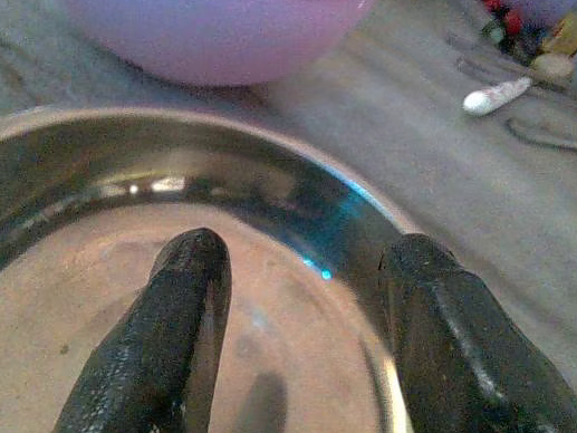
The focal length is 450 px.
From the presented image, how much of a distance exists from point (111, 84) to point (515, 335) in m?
0.142

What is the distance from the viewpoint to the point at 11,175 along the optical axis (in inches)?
4.30

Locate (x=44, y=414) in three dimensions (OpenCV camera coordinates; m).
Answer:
(-0.053, 0.043, 0.095)

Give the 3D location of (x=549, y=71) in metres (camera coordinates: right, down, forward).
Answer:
(0.181, -0.100, 0.324)

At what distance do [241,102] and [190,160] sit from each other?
0.058 meters

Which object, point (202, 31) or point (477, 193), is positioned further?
point (477, 193)

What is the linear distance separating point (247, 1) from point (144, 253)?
0.078 meters

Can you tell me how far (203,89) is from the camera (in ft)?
0.594

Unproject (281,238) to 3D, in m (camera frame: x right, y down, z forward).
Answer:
(-0.003, 0.007, 0.154)

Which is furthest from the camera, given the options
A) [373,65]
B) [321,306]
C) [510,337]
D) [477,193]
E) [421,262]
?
[373,65]

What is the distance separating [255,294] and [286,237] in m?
0.024

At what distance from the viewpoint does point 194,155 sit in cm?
14.4

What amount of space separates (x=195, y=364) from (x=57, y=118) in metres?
0.081

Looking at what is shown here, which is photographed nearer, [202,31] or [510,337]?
[510,337]

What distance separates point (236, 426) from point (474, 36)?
1.101ft

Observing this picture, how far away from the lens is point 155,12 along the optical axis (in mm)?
127

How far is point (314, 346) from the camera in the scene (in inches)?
5.19

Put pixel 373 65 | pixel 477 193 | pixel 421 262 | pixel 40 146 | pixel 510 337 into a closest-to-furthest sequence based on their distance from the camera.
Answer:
pixel 510 337 < pixel 421 262 < pixel 40 146 < pixel 477 193 < pixel 373 65

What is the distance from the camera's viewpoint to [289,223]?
154 mm

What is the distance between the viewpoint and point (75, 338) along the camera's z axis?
0.353 ft

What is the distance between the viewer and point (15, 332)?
0.339ft

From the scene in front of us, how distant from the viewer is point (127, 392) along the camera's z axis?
0.181 feet
